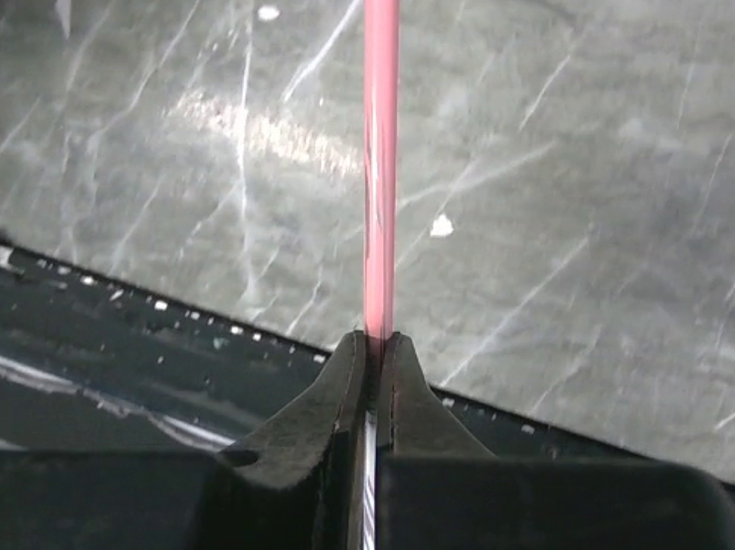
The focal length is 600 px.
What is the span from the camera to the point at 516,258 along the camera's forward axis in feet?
0.788

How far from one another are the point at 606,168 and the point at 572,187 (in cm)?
1.4

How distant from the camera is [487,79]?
219 mm

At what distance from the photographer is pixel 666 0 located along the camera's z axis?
7.72 inches

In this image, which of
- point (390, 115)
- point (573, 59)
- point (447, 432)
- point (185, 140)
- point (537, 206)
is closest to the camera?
point (447, 432)

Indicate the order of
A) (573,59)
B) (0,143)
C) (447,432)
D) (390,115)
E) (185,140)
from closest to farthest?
(447,432) < (390,115) < (573,59) < (185,140) < (0,143)

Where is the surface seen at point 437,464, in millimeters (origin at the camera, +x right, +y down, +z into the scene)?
(4, 11, 33)

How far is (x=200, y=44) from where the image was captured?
0.786ft

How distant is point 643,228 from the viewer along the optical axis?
0.224m

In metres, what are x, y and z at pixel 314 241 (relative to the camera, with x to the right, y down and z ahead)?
(-0.023, -0.014, 0.258)

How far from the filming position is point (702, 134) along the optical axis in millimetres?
208

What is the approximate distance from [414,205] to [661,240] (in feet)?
0.320

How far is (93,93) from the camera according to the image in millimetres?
258

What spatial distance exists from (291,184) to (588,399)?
6.21 inches

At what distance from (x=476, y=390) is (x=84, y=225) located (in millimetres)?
196

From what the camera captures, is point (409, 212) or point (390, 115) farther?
point (409, 212)

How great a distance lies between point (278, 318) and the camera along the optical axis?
27.6 centimetres

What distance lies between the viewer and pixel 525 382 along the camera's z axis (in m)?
0.259

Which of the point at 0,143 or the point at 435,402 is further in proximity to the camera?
the point at 0,143

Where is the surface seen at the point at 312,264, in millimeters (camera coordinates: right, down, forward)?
(-24, -5, 262)

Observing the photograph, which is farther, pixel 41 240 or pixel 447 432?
pixel 41 240

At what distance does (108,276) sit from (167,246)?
0.124 feet

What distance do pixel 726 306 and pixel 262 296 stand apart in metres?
0.195
